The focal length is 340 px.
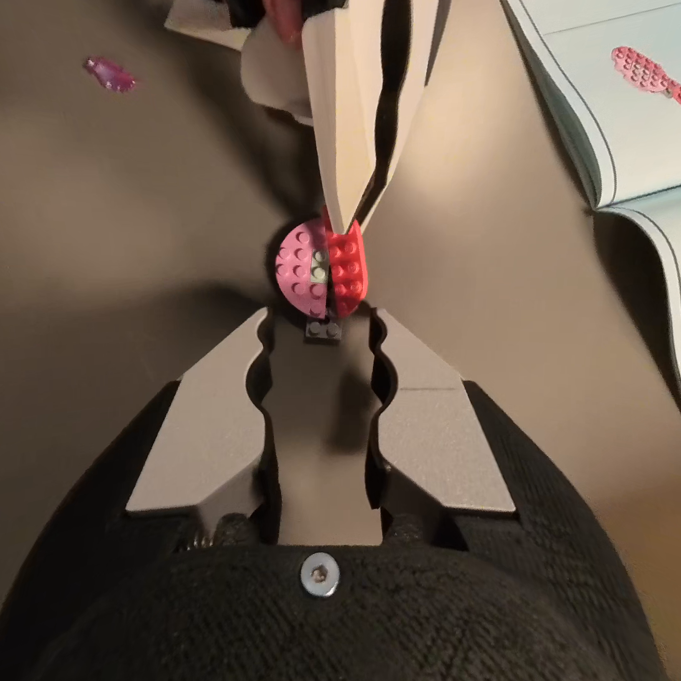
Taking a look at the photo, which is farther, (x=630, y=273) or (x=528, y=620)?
(x=630, y=273)

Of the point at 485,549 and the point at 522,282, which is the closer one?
the point at 485,549

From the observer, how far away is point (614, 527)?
150 mm

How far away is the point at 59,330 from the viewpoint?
0.481 feet

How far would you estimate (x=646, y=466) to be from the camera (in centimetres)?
15.5

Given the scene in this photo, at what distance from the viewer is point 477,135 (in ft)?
0.576

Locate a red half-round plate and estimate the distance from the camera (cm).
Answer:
(352, 274), 13.9 cm

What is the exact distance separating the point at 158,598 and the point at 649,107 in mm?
261

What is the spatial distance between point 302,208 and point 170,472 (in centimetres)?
13.4

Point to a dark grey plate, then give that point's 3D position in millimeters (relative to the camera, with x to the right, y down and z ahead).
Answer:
(322, 332), at (-9, -3, 151)

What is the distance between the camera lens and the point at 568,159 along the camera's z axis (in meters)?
0.177

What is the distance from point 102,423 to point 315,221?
13.0cm

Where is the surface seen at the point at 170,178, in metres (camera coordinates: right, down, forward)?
(-0.084, -0.080, 0.161)

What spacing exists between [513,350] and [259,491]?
0.438 ft

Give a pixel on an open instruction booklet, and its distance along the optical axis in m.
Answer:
[638, 70], 0.176 m

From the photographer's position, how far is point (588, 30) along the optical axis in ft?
0.603

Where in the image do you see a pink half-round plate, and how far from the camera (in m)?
[298,274], 0.147 m

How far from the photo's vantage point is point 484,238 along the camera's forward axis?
0.549ft

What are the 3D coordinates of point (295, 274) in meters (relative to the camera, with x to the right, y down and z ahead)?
(-0.020, -0.029, 0.148)

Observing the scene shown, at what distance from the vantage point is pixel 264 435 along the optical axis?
0.250 ft

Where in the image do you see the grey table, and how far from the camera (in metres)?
[53, 244], 0.152 metres
